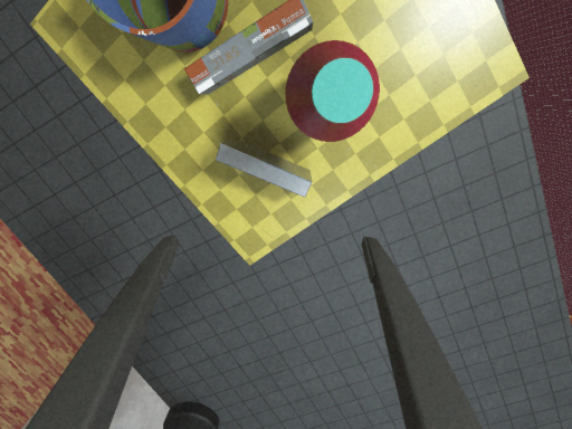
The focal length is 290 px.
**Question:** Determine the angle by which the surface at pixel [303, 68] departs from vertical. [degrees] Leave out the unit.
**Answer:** 28

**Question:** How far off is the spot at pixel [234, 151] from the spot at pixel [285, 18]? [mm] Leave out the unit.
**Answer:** 122

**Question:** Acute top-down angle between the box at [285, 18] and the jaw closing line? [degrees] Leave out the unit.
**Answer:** 28

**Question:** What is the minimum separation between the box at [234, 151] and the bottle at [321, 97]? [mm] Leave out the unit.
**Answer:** 43

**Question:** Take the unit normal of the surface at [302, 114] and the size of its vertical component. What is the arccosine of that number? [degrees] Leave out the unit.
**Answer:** 62

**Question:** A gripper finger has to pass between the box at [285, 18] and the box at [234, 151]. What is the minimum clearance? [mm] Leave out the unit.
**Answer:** 49

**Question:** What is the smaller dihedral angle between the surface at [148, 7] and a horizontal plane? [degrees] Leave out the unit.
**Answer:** 0

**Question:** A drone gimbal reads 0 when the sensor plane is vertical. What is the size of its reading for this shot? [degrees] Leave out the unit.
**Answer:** 69

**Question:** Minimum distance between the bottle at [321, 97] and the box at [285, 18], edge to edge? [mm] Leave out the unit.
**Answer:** 26

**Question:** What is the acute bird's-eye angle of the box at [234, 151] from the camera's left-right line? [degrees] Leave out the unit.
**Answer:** 23

